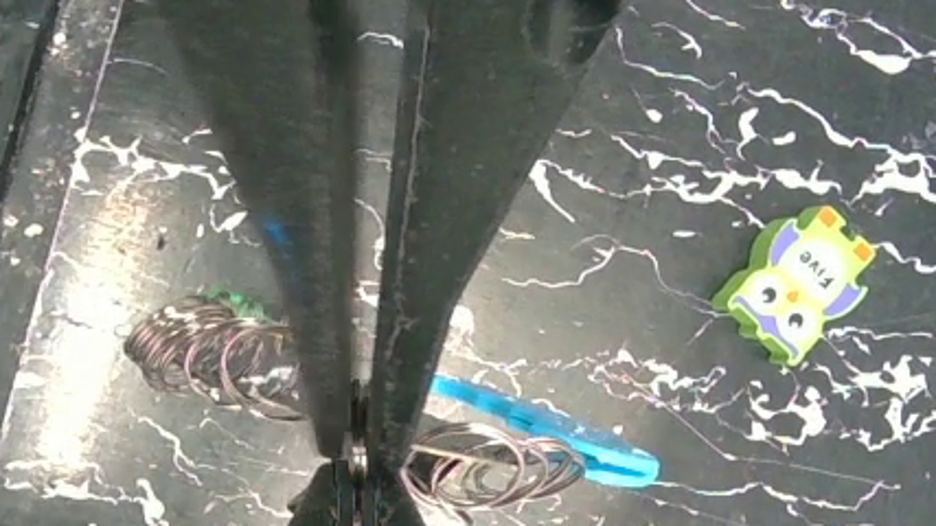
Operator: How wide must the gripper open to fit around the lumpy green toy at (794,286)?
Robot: 67 millimetres
